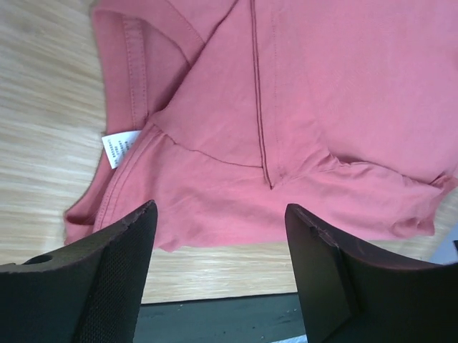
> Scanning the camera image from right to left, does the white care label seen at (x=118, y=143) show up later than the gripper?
yes
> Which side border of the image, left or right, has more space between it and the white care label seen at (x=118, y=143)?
right
